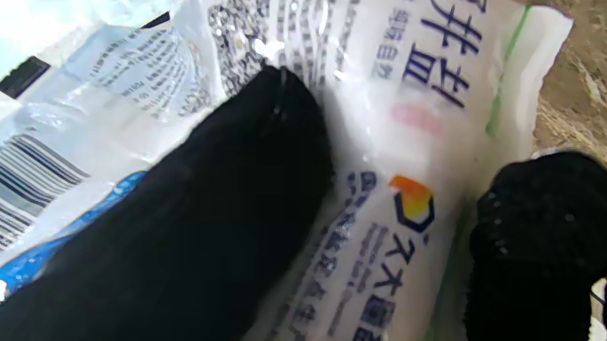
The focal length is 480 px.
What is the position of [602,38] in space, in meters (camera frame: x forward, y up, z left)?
(0.258, 0.071, -0.161)

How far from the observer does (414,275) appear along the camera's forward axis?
0.077 m

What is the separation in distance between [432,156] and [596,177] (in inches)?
1.04

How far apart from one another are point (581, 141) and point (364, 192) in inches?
11.73

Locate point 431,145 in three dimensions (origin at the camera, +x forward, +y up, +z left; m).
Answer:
(0.083, 0.004, -0.022)

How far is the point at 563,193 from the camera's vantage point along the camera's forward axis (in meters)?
0.073

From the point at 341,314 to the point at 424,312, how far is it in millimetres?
14

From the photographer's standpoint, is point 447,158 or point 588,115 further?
point 588,115

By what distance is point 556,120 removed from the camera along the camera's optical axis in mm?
329

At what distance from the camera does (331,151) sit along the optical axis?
0.289 feet

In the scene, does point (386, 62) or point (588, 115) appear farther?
point (588, 115)

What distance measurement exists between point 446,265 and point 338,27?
47 mm

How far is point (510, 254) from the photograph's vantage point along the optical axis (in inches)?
2.93

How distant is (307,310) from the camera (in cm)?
7.6

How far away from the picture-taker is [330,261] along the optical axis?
0.078 meters

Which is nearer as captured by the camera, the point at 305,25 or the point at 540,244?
the point at 540,244

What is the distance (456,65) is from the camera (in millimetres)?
87

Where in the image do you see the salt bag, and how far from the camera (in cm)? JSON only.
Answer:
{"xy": [342, 175], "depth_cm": 8.5}
